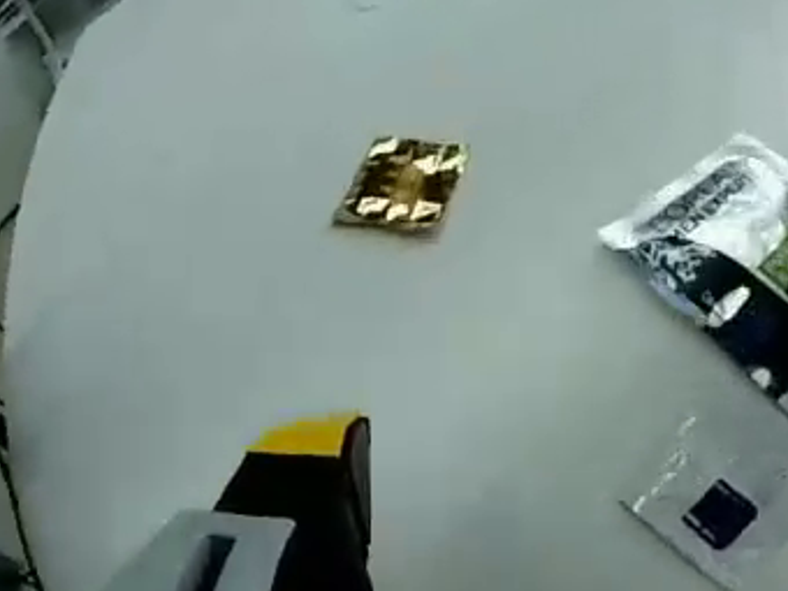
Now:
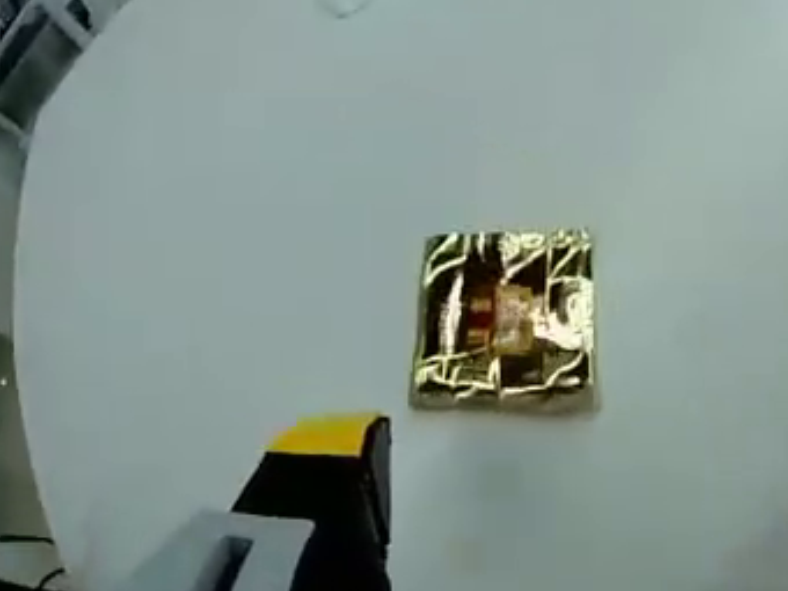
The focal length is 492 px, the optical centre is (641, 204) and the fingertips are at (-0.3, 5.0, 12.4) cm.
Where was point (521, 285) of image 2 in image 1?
[419, 168]
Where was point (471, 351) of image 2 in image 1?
[377, 197]
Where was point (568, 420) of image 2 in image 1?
[421, 240]
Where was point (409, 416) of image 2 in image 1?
[328, 227]
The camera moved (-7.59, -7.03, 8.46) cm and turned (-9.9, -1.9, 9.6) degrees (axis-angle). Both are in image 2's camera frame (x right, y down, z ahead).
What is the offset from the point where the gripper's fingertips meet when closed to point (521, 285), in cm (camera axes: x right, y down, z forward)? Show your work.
Match in image 1: (419, 168)
Lens distortion: large, but it mostly cancels out here
With the camera's turn undone = (419, 168) rotated by (9.9, 1.9, -9.6) degrees = (424, 119)
Shift in y = 119 - 285 = -166 px
Pixels from centre = 119 - 204 = -85 px
Depth = (focal length * move down - pixels from centre * move ahead) / shift = (492 * (-7.03) - (-85) * 8.46) / (-166) = (-3458.76 - (-719.1)) / (-166) = -2739.66 / (-166) = 16.5 cm
Right of the camera = (x - centre x) * depth / focal length = (521 - 641) * 16.5 / 492 = -4.0 cm
Down from the camera = (y - centre y) * depth / focal length = (285 - 204) * 16.5 / 492 = 2.7 cm
Offset = (right, down, depth) - fingertips = (-4.0, 2.7, 16.5) - (-0.3, 5.0, 12.4) = (-3.7, -2.3, 4.1) cm
Would the fingertips close on that exact spot? no
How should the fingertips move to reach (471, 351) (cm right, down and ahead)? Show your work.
Match in image 1: (377, 197)
Lens distortion: large, but it mostly cancels out here
With the camera's turn undone = (377, 197) rotated by (9.9, 1.9, -9.6) degrees = (391, 155)
Shift in y = 155 - 351 = -196 px
Pixels from centre = 155 - 204 = -49 px
Depth = (focal length * move down - pixels from centre * move ahead) / shift = (492 * (-7.03) - (-49) * 8.46) / (-196) = (-3458.76 - (-414.54)) / (-196) = -3044.22 / (-196) = 15.5 cm
Right of the camera: about -5.8 cm
Down from the camera: about 5.0 cm
Offset = (right, down, depth) - fingertips = (-5.8, 5.0, 15.5) - (-0.3, 5.0, 12.4) = (-5.5, 0.0, 3.1) cm
Would the fingertips close on that exact spot? no
